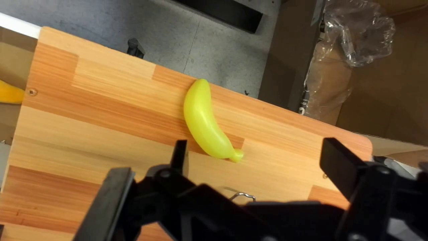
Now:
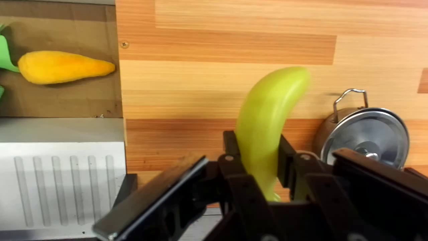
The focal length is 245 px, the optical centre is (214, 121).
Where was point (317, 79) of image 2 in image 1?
[219, 172]
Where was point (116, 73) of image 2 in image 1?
hidden
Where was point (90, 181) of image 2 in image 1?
out of view
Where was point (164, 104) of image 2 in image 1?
[58, 160]
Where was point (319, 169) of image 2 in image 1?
on the gripper
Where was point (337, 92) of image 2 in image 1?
[236, 188]
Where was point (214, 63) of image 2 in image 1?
[123, 133]
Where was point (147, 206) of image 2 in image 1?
on the gripper
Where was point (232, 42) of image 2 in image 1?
[145, 119]
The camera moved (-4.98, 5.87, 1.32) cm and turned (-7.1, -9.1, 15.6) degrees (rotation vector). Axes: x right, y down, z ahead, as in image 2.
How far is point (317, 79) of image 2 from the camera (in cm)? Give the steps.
Same point in image 1: (219, 172)
Lens distortion: small
Without the rotation = (219, 172) rotated by (7.1, 9.1, -15.6) degrees = (267, 133)
Parallax in y = 133 - 79 = 54 px
Pixels from centre = 133 - 121 = 12 px
Depth = (focal length * move down - pixels from centre * move ahead) / parallax = (245 * 5.87 - 12 * 1.32) / 54 = (1438.15 - 15.84) / 54 = 1422.31 / 54 = 26.3 cm
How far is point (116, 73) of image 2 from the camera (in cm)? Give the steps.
Same point in image 1: hidden, so can't triangulate
Depth ~ 33.5 cm
